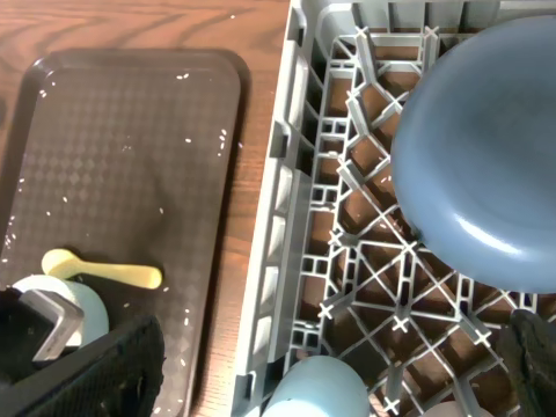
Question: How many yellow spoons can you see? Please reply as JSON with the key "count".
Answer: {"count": 1}

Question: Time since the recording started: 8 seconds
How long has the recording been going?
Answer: It has been going for 8 seconds.

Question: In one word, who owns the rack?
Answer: Unknown

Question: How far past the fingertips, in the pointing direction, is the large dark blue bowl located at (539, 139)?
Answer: 15.7 centimetres in the pointing direction.

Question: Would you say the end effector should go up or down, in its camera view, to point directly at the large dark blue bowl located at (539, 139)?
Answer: Up, in its own frame.

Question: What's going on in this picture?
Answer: A wrist or gripper camera looks down at a wooden surface with a dark tray scattered with small white bits and a yellow spoon, beside a grey plastic rack holding blue dishes.

